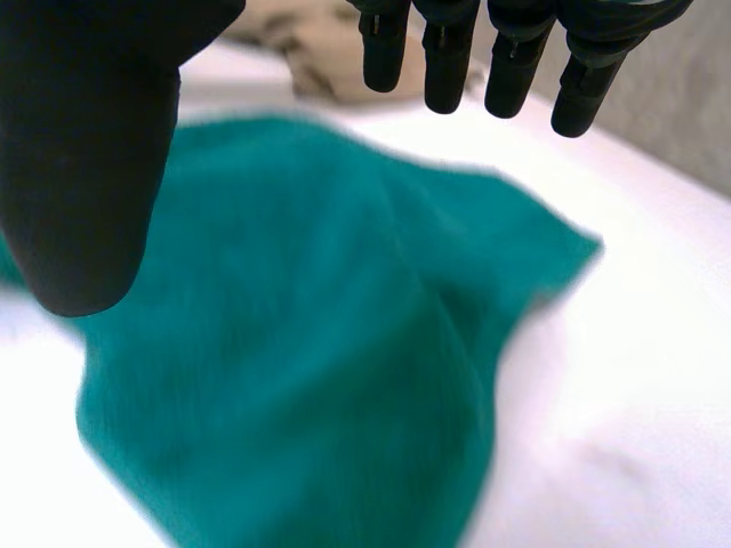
Prompt: Can you estimate how far the spot at pixel 715,172 is from the spot at pixel 681,489, in centimetres? Digits only.
Response: 51.7

Prompt: Need the closer of the spot at pixel 90,516 and the spot at pixel 675,101 to the camera.
Response: spot at pixel 90,516

Prompt: How much distance separates the camera from the spot at pixel 609,410, in centimetres? Digits only.
Response: 25.2

Prompt: Can you estimate how far the spot at pixel 609,410 is from the spot at pixel 90,516, in centimetres? Digits only.
Response: 25.8

